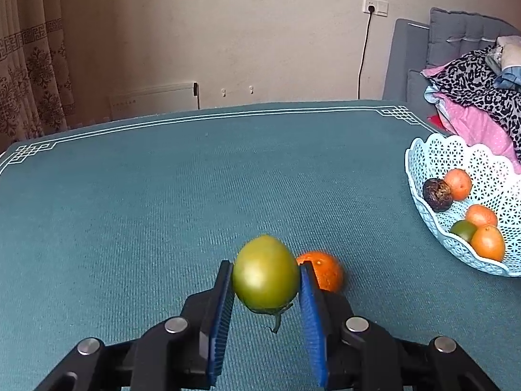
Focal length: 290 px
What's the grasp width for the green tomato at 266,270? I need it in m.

0.028 m wide.

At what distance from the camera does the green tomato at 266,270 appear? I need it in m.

About 0.108 m from the camera.

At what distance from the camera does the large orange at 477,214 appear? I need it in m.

The camera is 0.251 m from the large orange at 477,214.

